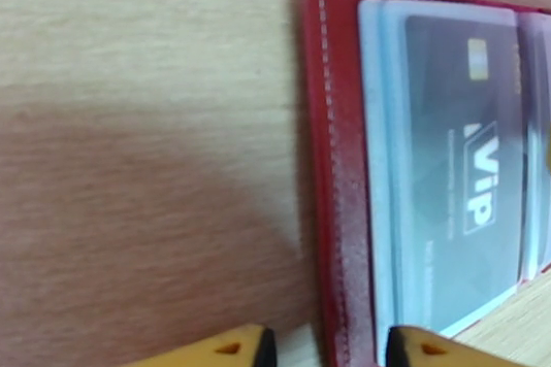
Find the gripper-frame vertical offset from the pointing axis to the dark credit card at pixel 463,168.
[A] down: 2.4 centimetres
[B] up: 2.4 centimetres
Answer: B
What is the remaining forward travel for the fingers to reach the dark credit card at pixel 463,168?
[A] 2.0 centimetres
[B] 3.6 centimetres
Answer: B
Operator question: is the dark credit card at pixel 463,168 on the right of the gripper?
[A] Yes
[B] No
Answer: A
